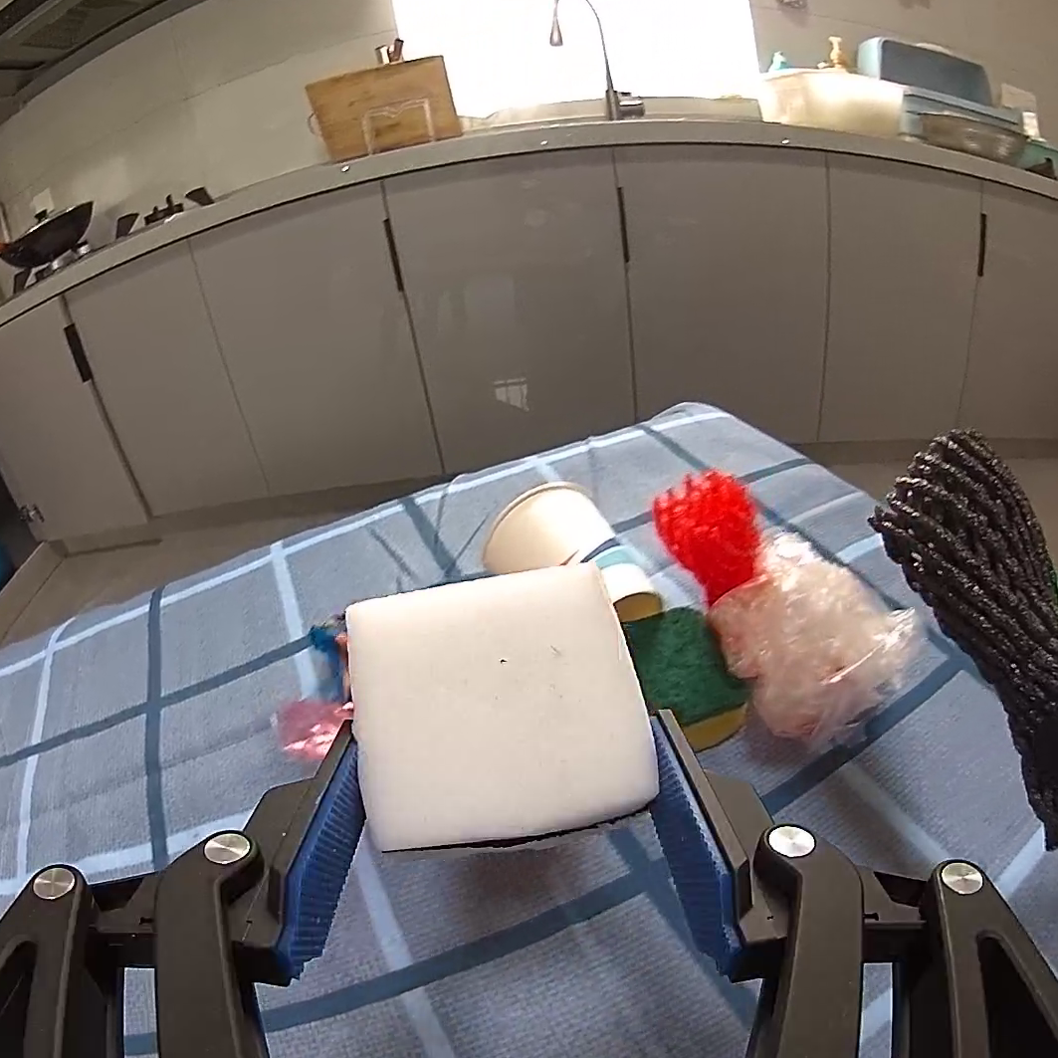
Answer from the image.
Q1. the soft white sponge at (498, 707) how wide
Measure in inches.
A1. 2.2

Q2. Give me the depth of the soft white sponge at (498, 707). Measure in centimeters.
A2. 11.4

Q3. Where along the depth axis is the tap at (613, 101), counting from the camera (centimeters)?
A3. 114.7

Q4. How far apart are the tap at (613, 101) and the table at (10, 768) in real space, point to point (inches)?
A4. 64.8

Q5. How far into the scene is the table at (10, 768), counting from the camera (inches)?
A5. 11.8

